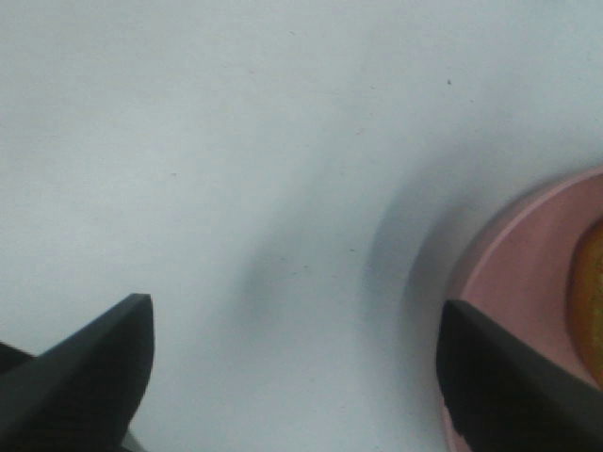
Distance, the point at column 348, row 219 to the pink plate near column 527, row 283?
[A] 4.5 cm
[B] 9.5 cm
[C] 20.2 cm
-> B
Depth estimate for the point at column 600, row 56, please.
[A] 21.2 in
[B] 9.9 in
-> B
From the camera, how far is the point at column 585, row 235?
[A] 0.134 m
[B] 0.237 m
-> B
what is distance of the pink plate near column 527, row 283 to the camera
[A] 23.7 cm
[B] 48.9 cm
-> A
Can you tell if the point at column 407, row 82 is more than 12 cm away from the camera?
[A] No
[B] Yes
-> B
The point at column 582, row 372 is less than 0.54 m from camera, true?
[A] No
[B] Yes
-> B
